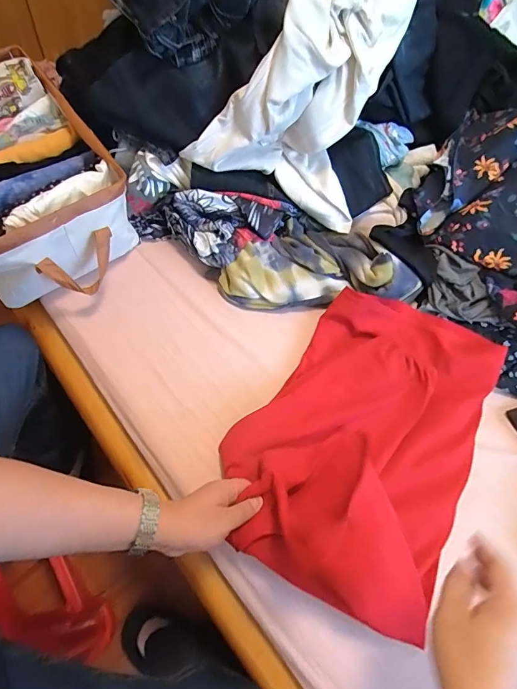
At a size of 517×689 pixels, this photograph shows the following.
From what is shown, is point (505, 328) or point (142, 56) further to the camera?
point (505, 328)

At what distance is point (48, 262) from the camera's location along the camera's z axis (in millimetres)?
588

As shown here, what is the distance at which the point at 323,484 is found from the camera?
1.654 feet

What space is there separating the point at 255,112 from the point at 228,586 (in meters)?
0.70

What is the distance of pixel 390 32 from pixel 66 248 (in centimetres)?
64.7

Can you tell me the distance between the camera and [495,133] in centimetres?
80.7

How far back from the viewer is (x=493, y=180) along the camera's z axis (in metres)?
0.77

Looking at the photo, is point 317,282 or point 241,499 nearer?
point 241,499

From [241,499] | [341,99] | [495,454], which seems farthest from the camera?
[495,454]

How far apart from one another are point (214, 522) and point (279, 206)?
1.754 feet

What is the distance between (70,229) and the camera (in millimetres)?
587

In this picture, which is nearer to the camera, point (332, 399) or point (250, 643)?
point (250, 643)

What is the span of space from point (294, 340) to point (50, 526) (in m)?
0.45

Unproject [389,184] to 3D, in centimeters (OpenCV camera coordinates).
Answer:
(25.4, -31.7, 77.0)

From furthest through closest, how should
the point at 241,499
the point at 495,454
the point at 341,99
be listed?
the point at 495,454, the point at 341,99, the point at 241,499

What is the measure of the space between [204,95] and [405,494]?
0.71 meters

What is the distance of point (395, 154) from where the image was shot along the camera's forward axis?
2.627 ft

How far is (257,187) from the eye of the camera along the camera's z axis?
71.6 centimetres

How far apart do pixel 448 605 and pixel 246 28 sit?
30.43 inches

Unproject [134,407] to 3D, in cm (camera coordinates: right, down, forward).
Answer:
(-20.3, 9.7, 64.9)

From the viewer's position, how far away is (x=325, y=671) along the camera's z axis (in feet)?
1.71

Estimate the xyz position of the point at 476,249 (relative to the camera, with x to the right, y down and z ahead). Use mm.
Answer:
(381, -174, 726)

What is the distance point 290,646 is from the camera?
535 mm
